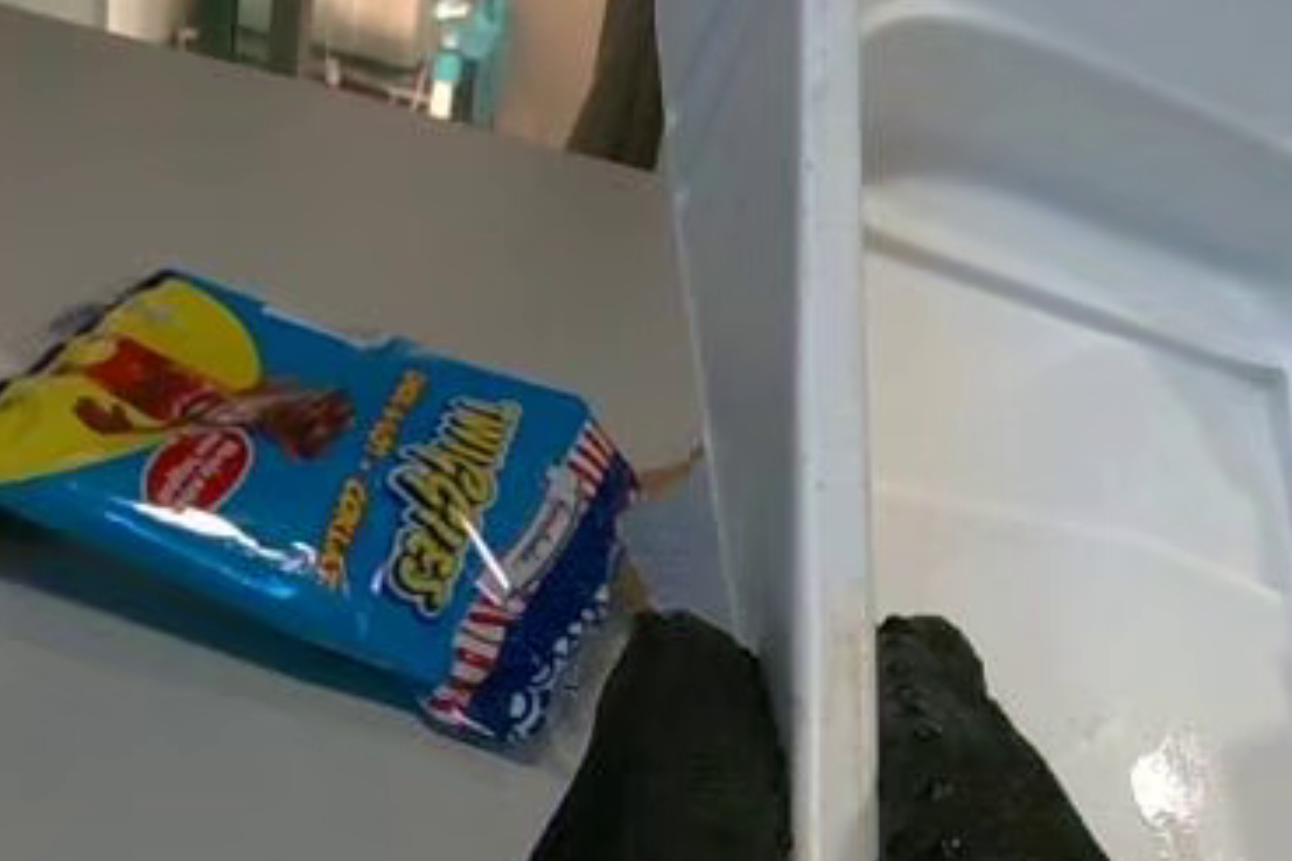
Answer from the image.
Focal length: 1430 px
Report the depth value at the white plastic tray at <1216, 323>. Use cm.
16.0 cm.
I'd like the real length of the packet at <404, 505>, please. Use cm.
13.0 cm.
